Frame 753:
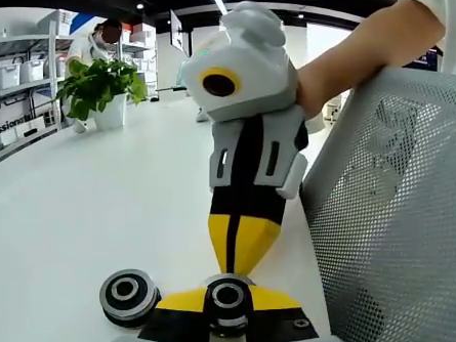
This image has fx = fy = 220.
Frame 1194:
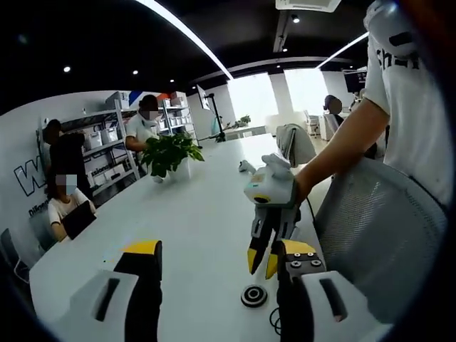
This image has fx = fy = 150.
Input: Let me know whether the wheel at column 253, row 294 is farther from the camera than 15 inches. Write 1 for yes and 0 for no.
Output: 0
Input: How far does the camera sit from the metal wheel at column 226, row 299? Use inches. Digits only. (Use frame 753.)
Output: 4.5
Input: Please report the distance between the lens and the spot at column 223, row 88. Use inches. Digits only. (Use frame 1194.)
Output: 206.9
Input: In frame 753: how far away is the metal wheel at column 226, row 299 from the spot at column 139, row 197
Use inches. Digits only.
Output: 7.6
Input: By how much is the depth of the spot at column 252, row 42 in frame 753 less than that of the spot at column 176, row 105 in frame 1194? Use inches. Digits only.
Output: 154.9
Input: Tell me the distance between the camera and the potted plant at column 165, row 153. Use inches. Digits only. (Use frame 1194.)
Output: 30.4
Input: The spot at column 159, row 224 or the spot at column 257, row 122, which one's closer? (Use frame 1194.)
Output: spot at column 159, row 224
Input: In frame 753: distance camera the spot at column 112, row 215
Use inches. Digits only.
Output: 8.9
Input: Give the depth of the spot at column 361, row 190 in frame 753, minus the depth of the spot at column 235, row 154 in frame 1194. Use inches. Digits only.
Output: -38.4
